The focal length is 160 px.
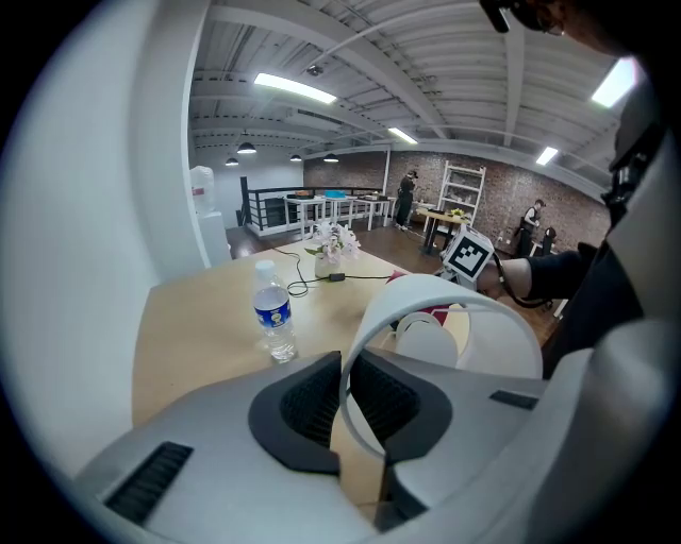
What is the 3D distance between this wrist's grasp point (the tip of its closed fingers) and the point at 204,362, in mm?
408

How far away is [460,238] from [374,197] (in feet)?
12.429

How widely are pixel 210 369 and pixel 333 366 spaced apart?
385mm

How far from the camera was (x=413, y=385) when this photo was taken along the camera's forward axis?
0.057 metres

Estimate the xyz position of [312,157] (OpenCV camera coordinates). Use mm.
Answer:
(-1211, -4496, 5689)

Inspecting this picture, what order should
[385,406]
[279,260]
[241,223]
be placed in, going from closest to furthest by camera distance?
1. [385,406]
2. [279,260]
3. [241,223]

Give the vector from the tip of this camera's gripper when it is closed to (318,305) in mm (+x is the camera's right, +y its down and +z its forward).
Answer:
(-82, 64, 384)

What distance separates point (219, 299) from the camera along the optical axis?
1.536 feet

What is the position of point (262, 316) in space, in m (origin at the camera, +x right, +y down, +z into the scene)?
(-0.136, 0.082, 0.250)

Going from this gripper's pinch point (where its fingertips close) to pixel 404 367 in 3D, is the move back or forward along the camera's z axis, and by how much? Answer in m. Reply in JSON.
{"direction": "back", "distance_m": 0.038}

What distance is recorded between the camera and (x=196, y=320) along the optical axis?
375 millimetres

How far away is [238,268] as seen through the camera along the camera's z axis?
64.4 centimetres

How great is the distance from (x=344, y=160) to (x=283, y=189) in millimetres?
3652

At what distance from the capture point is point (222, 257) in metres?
1.445

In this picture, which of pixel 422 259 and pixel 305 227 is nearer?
pixel 422 259

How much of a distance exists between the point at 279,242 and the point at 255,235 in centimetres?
81.2

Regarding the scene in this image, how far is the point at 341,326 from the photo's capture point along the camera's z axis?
0.426 meters

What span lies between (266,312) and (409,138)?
4656mm

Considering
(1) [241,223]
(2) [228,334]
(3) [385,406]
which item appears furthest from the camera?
(1) [241,223]

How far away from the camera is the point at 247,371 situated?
0.933 feet

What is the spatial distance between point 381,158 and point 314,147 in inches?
105.95

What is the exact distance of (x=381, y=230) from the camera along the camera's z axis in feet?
12.842

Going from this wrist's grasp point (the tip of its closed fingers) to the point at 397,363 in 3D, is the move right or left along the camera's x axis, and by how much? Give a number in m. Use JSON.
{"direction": "right", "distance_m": 0.022}

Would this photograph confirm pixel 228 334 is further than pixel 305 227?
No

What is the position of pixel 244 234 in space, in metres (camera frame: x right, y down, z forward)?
(-2.257, -0.786, 3.319)

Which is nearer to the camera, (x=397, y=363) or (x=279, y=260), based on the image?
(x=397, y=363)

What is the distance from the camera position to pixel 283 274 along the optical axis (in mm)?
632
